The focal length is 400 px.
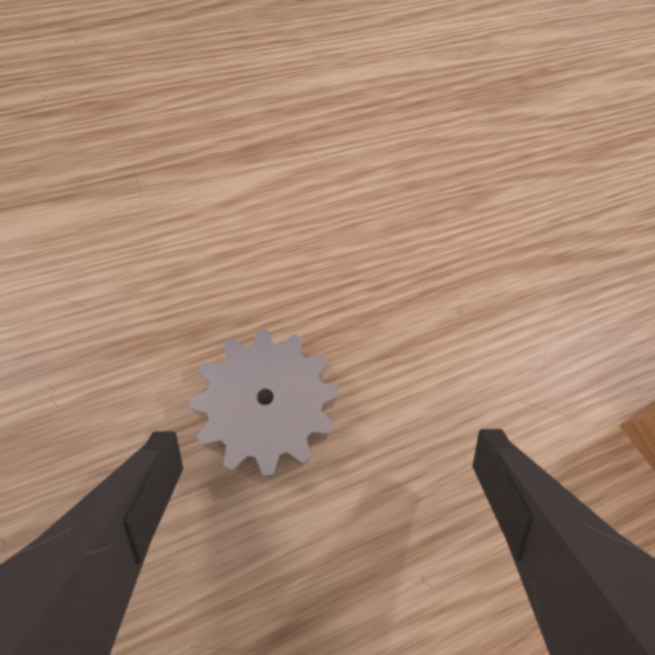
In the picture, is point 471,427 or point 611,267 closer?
point 471,427

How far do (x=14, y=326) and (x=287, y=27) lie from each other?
0.239 m

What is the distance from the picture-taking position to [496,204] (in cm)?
21.1

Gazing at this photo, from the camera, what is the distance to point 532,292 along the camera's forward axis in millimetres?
191

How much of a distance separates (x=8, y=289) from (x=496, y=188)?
241 millimetres

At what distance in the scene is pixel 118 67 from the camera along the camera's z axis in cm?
23.0

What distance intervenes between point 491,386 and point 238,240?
13.4 centimetres

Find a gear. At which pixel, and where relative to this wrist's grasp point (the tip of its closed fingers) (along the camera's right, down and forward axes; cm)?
(257, 421), offset (-2.5, -0.8, 0.7)

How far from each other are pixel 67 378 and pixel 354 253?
135 millimetres

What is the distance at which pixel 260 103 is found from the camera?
0.745ft

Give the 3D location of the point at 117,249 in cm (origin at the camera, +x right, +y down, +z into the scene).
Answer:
(-9.7, -3.6, 18.3)

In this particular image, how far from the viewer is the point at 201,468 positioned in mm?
149

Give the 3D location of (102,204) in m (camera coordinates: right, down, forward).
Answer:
(-0.109, -0.060, 0.192)

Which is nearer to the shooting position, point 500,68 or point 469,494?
point 469,494

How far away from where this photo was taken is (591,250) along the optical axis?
20.3cm

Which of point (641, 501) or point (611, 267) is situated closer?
point (641, 501)

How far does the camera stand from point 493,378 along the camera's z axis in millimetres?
172

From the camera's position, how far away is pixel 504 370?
174 mm
